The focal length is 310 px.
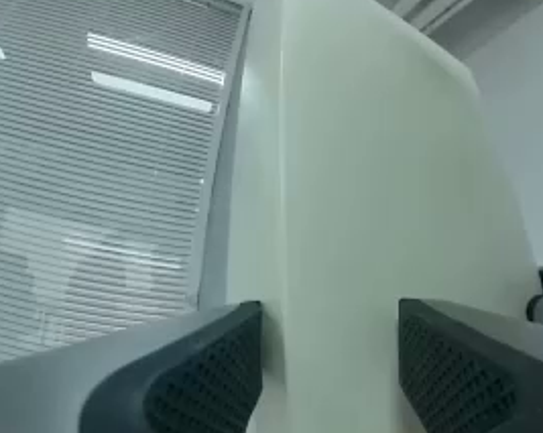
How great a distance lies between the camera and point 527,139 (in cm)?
110.6

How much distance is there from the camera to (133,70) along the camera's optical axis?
1027mm

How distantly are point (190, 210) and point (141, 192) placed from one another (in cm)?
16.8

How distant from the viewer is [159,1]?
109.3 cm

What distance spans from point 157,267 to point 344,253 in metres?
0.95

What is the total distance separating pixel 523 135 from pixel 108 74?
1.81 metres

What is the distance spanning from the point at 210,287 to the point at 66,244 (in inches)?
18.17

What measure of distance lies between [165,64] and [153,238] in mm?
644

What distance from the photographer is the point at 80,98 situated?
954 millimetres

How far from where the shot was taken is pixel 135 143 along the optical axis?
3.285ft

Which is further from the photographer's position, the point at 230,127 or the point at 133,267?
the point at 230,127

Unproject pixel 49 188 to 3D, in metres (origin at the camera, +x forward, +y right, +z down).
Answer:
(0.894, -0.697, -0.064)

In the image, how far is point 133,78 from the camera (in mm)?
1025

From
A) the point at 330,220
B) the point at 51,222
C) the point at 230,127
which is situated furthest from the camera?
the point at 230,127

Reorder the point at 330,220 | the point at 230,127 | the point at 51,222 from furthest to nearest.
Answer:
the point at 230,127 → the point at 51,222 → the point at 330,220

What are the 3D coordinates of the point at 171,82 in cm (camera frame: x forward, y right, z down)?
(107.1, -38.5, -48.3)

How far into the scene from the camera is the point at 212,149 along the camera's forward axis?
3.537ft

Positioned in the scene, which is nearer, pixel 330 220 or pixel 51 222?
pixel 330 220

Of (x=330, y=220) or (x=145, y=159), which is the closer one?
(x=330, y=220)

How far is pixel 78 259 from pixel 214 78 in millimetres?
788

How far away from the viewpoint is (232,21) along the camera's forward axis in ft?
3.90

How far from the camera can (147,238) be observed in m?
0.98

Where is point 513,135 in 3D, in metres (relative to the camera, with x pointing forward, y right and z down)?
(1.178, 1.176, -0.364)
